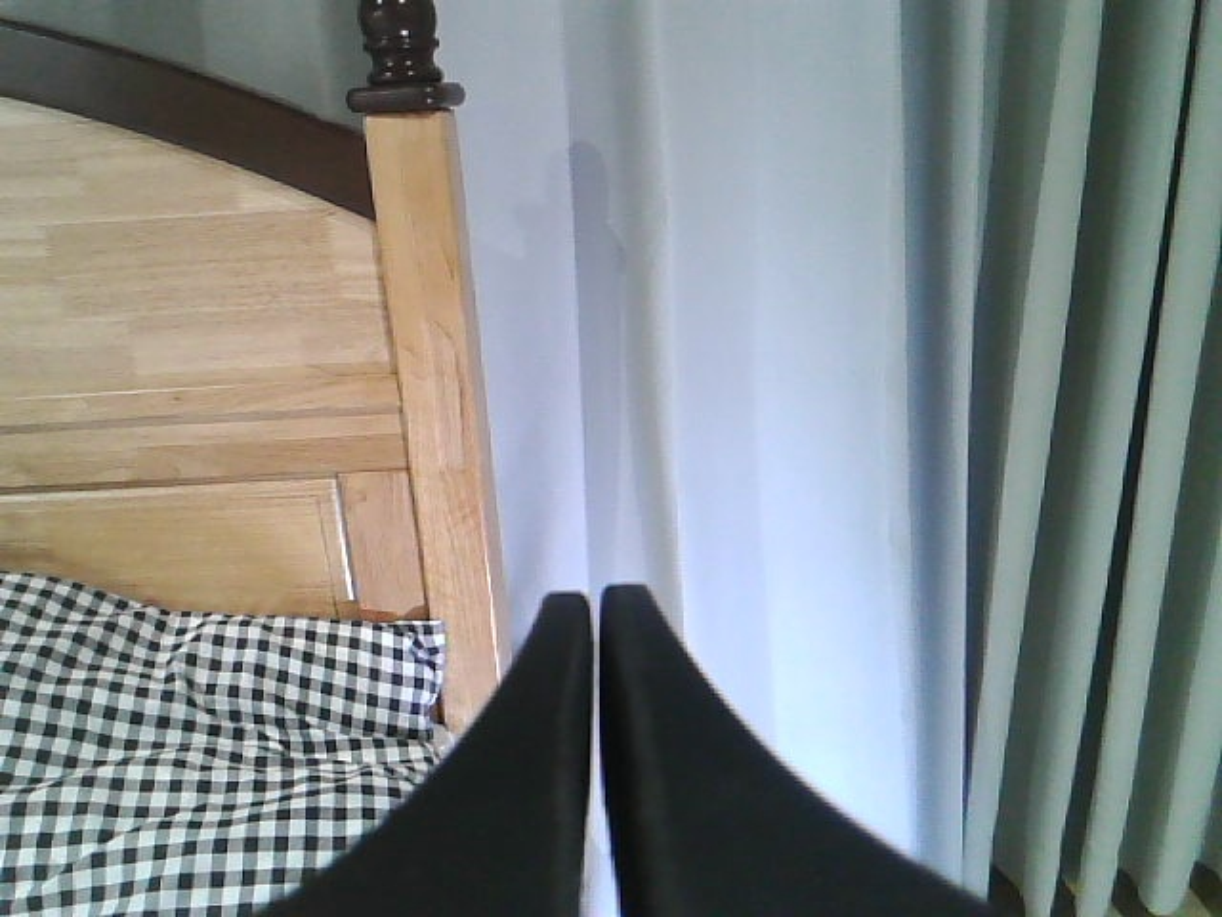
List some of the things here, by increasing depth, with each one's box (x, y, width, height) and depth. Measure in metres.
black white checkered bedding: [0, 573, 445, 342], 0.738 m
wooden bed headboard: [0, 0, 504, 730], 0.812 m
light green curtain: [964, 0, 258, 917], 1.007 m

